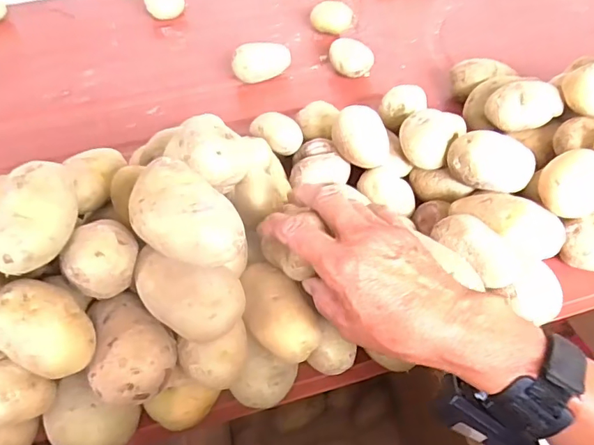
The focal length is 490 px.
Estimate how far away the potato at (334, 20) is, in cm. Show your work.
Opposite edges: (309, 17), (353, 17)
True size ≈ 6.5 cm
Size in pixels = 353 − 309 = 44 px
Depth = focal length × true size ÷ size in pixels = 490 × 6.5 ÷ 44 = 72.4 cm
